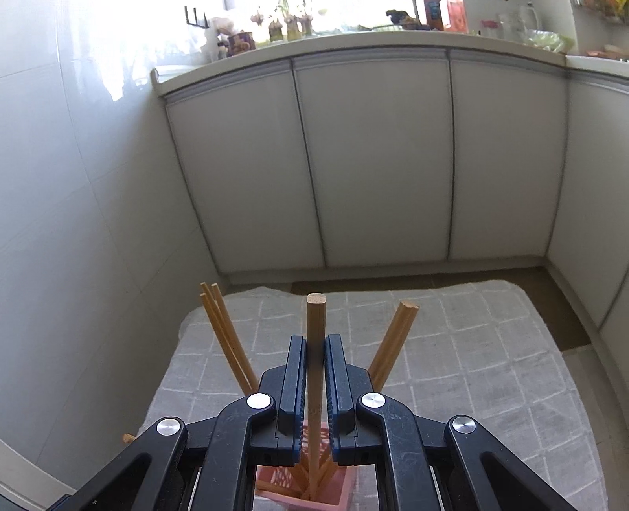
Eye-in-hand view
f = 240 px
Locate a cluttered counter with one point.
(393, 39)
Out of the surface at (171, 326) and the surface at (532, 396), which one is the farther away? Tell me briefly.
The surface at (171, 326) is further.
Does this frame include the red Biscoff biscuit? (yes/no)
No
